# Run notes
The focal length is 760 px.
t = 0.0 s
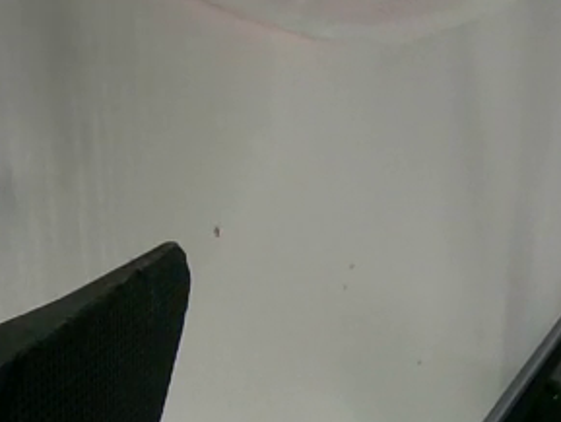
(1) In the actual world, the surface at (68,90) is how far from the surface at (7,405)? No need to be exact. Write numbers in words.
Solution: Ninety-three millimetres.
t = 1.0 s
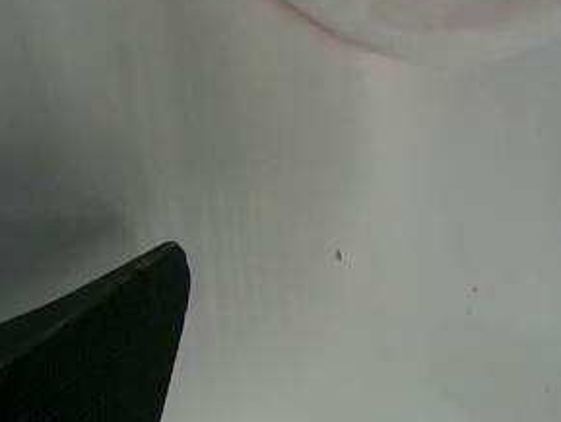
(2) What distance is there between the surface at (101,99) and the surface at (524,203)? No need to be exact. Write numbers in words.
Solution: One hundred ninety-four millimetres.
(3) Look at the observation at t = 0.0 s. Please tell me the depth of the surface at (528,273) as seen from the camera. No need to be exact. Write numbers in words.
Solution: Four hundred ninety-one millimetres.
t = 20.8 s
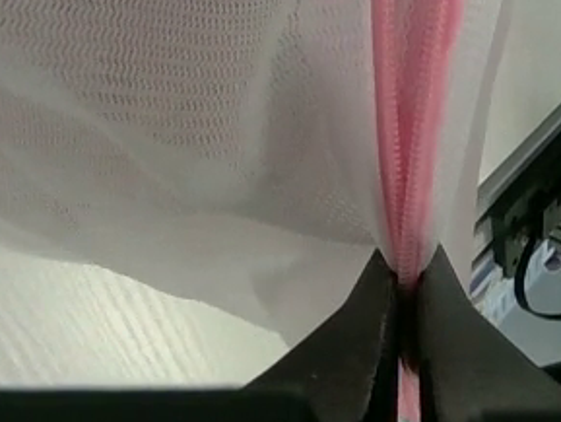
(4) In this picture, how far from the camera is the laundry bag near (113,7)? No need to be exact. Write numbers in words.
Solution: Two hundred twenty-four millimetres.
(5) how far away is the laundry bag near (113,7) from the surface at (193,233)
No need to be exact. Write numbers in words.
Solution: Eighty-four millimetres.
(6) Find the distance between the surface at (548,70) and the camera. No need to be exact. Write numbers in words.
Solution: Four hundred forty-three millimetres.
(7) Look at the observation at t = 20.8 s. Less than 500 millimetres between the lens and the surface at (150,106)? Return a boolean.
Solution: True
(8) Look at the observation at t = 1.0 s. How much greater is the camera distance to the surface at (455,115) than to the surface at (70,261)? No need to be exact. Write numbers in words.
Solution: Ninety-two millimetres.
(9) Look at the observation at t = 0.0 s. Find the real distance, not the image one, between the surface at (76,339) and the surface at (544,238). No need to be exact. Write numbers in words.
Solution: Four hundred fifty millimetres.
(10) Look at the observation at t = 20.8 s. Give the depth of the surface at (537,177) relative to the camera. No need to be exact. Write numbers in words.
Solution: Four hundred seventy millimetres.
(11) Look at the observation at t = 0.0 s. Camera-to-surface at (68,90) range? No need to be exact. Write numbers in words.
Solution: One hundred seventy-two millimetres.
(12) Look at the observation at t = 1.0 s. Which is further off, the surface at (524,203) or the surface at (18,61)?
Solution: The surface at (524,203).
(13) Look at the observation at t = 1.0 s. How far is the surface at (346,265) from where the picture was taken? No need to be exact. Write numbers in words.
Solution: Two hundred fifteen millimetres.
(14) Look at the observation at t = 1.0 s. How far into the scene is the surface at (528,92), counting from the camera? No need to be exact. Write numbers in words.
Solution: Two hundred eighty-one millimetres.
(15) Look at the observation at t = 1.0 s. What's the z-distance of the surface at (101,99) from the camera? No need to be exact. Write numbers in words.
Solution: One hundred fifty-two millimetres.
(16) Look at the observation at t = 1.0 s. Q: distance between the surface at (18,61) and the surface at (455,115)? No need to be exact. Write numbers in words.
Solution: One hundred forty-seven millimetres.
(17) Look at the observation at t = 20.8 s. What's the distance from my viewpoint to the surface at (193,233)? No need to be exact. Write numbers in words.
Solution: Two hundred seventy-three millimetres.
